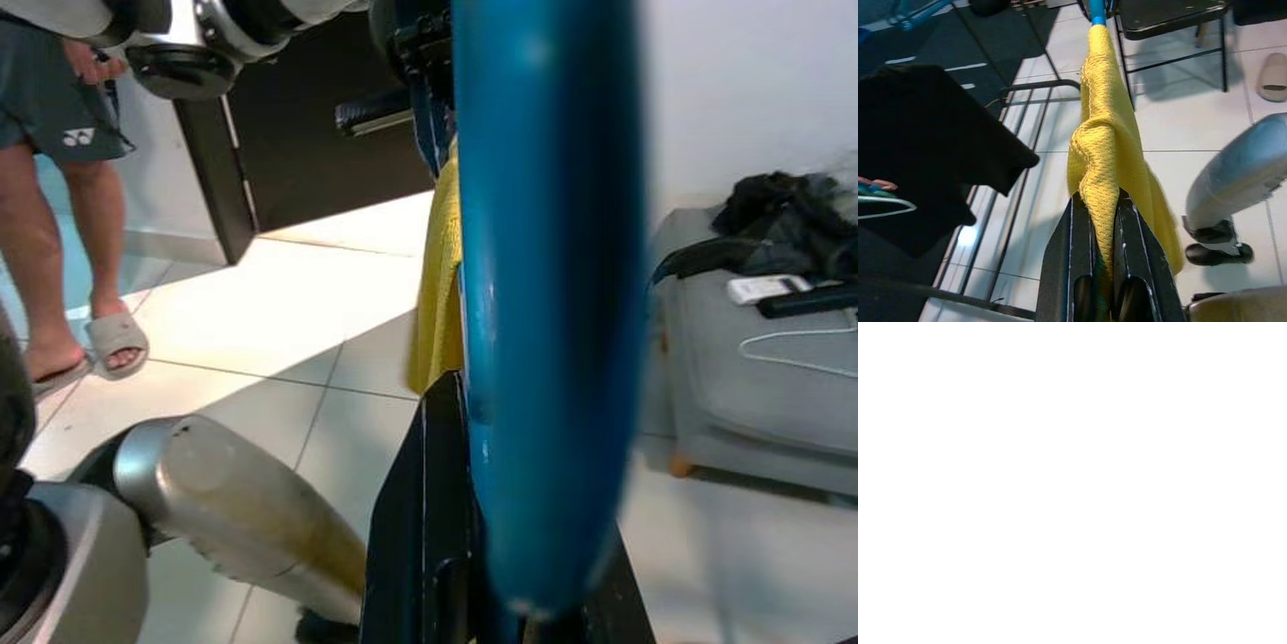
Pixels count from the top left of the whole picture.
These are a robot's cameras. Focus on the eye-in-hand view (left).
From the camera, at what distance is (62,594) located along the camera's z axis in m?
0.283

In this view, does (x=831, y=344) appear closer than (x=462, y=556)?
No

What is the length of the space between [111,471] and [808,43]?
1.093 metres

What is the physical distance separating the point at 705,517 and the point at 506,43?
100.8 cm

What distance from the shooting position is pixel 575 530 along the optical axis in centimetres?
6.0

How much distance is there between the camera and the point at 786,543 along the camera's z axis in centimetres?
85.4

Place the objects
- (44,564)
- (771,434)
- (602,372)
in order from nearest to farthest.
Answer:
1. (602,372)
2. (44,564)
3. (771,434)

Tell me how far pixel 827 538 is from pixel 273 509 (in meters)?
0.901

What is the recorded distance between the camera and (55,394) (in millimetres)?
1107

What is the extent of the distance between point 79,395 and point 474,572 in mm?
1257

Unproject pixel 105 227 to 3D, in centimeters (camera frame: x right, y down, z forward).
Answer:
(-69.6, -18.1, 114.6)

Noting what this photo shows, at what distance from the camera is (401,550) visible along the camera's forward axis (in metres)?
0.067

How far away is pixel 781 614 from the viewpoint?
792 millimetres

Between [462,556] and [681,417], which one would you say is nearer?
[462,556]

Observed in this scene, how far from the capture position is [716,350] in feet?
2.632

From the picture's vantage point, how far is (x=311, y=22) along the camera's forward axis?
311 millimetres

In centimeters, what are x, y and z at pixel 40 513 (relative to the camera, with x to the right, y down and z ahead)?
(-21.5, 11.0, 29.5)

